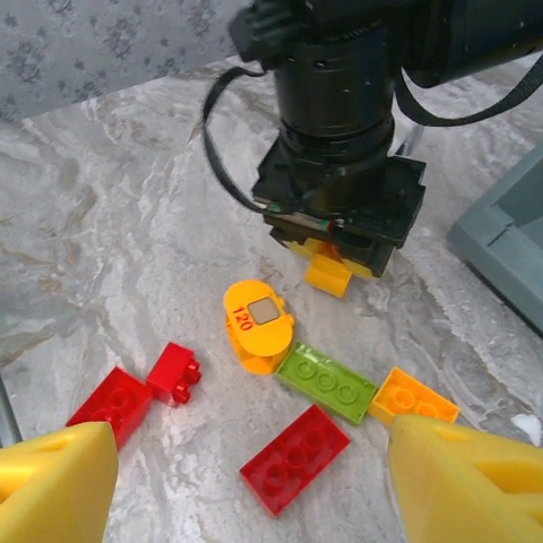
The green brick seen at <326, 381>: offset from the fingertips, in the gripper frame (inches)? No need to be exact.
2 inches to the right, then 5 inches down, then 7 inches forward
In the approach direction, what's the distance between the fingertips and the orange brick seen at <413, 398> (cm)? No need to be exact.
15 centimetres
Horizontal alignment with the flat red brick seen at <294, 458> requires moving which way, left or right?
right
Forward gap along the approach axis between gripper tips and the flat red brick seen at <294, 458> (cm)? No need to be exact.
12 centimetres
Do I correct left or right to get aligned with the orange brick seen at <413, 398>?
right
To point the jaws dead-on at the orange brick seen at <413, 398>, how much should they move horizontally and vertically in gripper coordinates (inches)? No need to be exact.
4 inches to the right, then 5 inches down
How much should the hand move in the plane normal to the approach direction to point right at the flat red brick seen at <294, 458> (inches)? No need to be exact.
1 inch to the right; 6 inches down
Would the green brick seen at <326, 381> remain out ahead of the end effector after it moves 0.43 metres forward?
no
